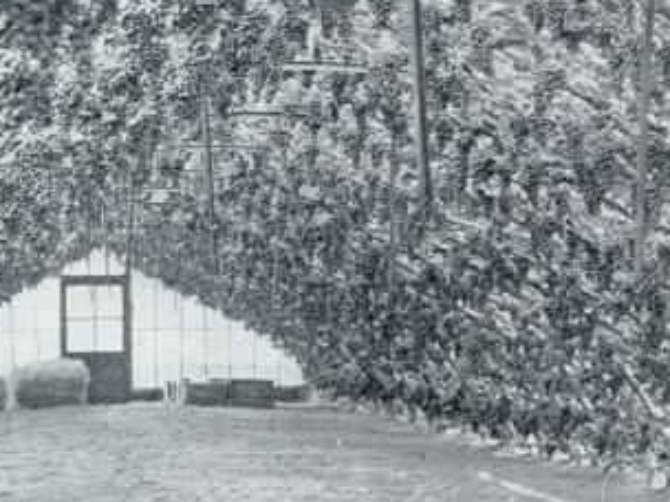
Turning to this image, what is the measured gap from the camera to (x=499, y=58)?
427 inches

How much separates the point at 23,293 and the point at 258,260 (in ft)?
46.7

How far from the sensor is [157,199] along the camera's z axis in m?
26.6

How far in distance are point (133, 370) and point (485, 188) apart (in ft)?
84.7

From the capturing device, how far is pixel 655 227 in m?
10.4

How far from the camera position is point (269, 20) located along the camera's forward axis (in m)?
8.98

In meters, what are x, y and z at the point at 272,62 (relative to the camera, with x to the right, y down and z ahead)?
(-0.44, -1.34, 10.52)

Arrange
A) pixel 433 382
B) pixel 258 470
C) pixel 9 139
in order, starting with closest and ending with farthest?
pixel 9 139 → pixel 258 470 → pixel 433 382

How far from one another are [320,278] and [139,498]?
11017 mm

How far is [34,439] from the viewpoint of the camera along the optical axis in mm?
19721

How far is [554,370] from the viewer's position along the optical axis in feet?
49.5

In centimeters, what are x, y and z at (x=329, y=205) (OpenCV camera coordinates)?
(-7, -60, 1951)

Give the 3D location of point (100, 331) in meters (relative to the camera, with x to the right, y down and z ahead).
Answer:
(-5.70, 1.96, 36.27)

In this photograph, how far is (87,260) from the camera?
37.4 meters

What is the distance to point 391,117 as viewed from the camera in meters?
13.0

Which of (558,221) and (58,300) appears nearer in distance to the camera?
(558,221)

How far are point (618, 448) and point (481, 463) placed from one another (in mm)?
2022

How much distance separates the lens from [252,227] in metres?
23.6

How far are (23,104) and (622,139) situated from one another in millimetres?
4897

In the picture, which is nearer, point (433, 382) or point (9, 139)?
point (9, 139)

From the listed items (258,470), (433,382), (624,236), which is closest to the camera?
(624,236)

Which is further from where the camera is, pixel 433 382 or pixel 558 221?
pixel 433 382

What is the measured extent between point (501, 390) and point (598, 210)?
258 inches
